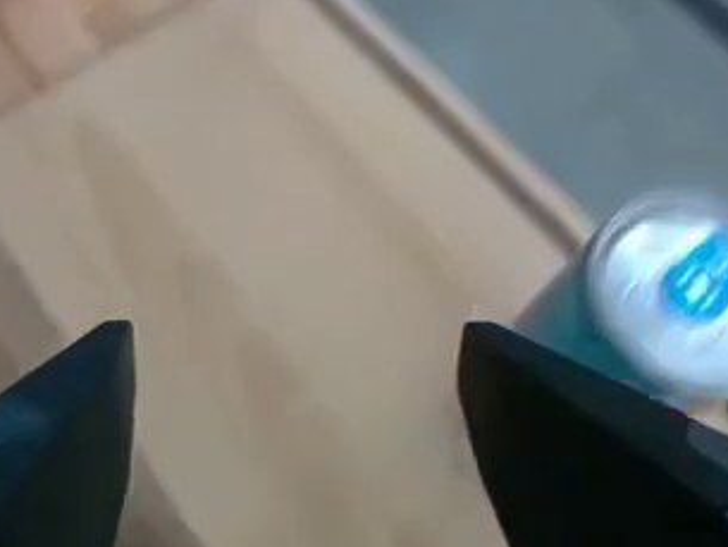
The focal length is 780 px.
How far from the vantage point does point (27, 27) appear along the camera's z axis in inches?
16.47

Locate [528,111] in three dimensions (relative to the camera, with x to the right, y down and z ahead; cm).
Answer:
(28.8, -29.3, 143.4)

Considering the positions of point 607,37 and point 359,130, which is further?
point 607,37

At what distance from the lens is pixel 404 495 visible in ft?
1.00

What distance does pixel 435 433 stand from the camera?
31.5 centimetres

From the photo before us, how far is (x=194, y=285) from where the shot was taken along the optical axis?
12.81 inches

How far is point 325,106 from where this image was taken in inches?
14.42

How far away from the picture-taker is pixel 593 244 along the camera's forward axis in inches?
8.11

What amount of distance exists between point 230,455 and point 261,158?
13.4 cm

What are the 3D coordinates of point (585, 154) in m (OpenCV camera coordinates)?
(0.379, -0.210, 1.413)

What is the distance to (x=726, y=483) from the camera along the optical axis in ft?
0.23

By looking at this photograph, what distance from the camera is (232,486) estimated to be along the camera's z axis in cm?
29.7

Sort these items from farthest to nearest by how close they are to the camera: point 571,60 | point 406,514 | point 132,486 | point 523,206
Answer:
point 571,60, point 523,206, point 132,486, point 406,514

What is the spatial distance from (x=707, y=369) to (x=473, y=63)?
52.74 inches

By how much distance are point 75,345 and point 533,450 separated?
0.06 metres

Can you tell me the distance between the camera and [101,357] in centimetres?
8.8

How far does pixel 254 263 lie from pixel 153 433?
83 millimetres

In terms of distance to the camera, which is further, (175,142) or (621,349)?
(175,142)

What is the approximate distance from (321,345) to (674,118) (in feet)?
4.28

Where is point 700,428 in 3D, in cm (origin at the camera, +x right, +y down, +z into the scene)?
(3.1, 1.4, 7.9)

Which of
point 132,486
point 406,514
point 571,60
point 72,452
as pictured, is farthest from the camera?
point 571,60

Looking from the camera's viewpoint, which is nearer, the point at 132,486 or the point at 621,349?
the point at 621,349

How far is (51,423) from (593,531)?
0.175 ft
